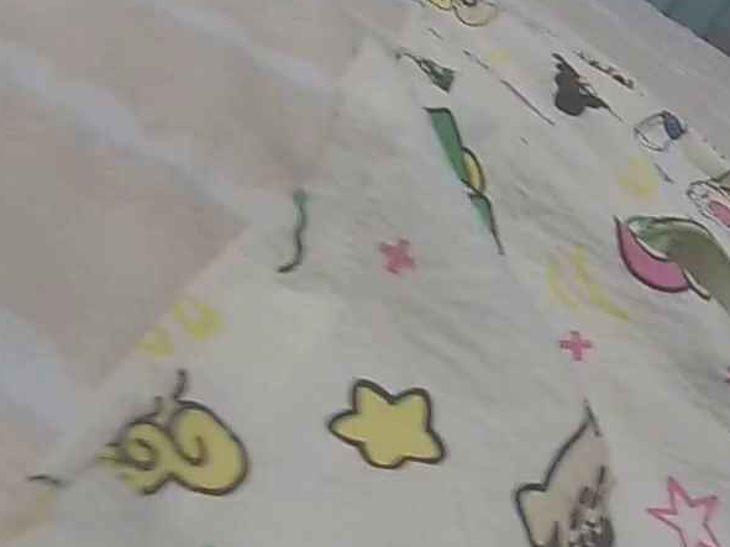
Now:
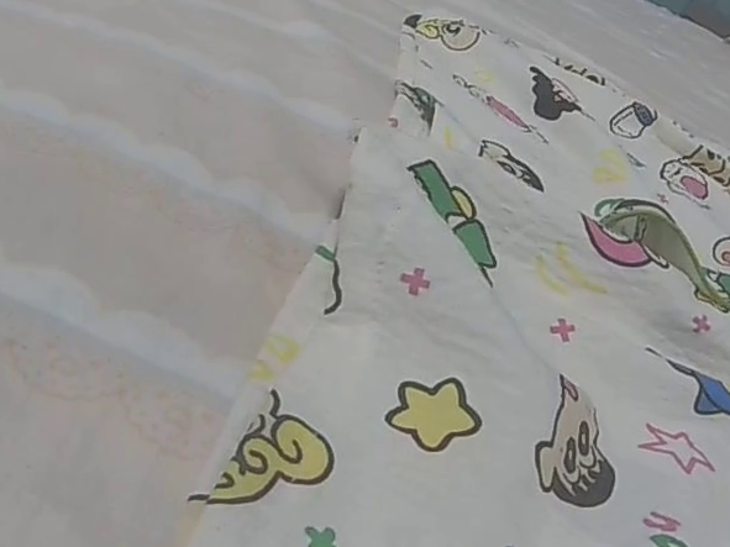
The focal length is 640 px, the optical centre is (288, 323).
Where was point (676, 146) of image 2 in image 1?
[704, 166]
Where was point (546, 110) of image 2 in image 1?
[567, 103]
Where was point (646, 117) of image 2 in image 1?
[675, 130]
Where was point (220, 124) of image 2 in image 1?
[167, 66]
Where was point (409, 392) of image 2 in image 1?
moved
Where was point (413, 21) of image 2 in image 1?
out of view
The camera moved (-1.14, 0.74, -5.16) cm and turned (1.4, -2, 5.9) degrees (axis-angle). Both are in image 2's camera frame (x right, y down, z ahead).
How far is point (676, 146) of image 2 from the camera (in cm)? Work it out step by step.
In image 1: (704, 166)
Lens distortion: too large to triangulate
Depth by eye ≈ 37.5 cm
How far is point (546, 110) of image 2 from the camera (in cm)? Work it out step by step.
In image 1: (567, 103)
Lens distortion: too large to triangulate
Depth by eye ≈ 33.5 cm
